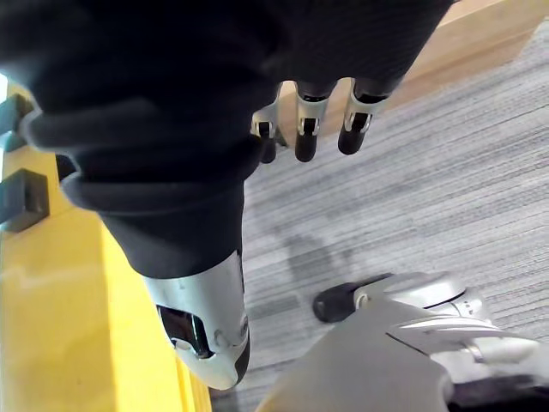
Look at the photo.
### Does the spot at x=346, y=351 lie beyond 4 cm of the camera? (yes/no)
Yes.

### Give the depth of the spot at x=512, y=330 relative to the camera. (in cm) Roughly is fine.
46 cm.

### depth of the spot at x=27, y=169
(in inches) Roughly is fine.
24 in.

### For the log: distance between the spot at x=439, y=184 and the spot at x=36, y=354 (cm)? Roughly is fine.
87 cm.

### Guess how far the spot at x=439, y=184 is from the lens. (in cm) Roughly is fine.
55 cm.

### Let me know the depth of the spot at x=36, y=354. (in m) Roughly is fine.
0.49 m.

